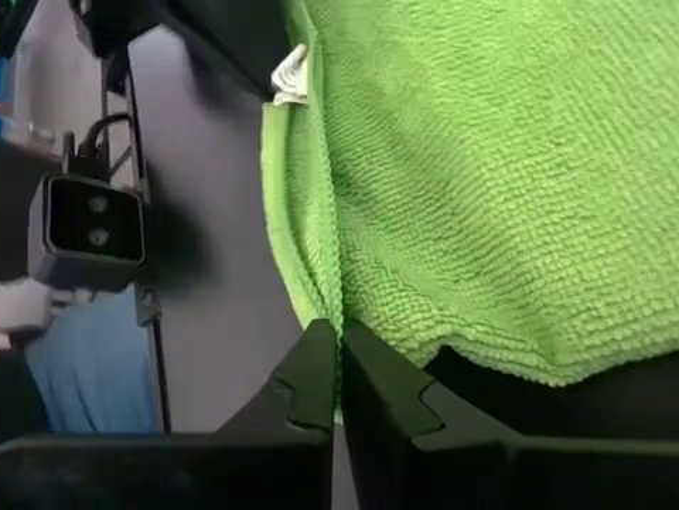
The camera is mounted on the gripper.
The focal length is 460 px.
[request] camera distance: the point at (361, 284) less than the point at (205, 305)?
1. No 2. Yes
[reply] 2. Yes
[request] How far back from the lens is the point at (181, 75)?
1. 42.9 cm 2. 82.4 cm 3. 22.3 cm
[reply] 3. 22.3 cm
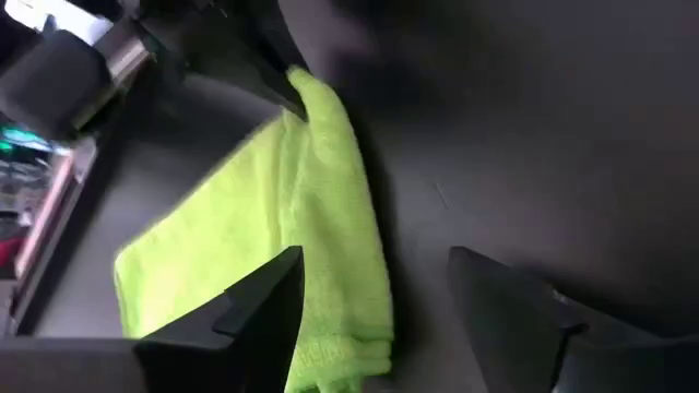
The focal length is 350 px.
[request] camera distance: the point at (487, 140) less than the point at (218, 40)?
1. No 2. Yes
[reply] 2. Yes
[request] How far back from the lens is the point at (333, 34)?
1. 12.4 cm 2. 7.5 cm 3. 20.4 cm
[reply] 3. 20.4 cm
